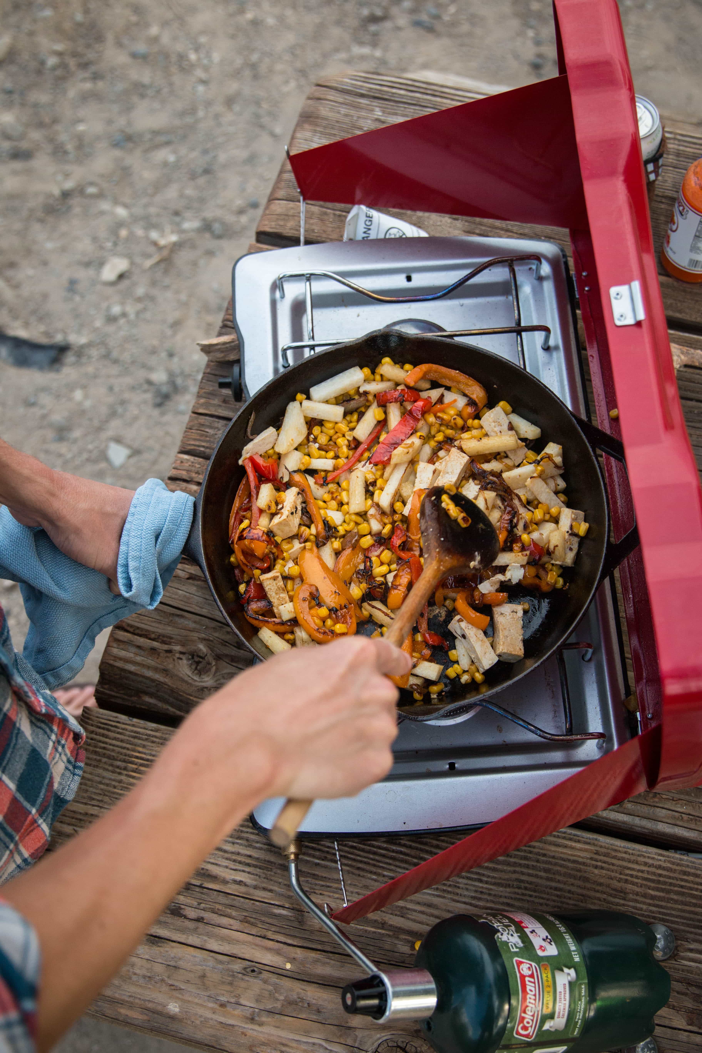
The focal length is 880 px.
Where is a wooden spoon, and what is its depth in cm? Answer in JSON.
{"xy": [439, 566], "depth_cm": 58.9}
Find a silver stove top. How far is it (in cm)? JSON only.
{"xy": [477, 739], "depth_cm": 64.8}
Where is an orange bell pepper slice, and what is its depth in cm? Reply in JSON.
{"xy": [450, 381], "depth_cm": 69.1}
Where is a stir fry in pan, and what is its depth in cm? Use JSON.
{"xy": [372, 529], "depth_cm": 67.3}
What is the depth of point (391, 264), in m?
0.727
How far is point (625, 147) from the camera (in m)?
0.522
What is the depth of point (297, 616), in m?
0.635
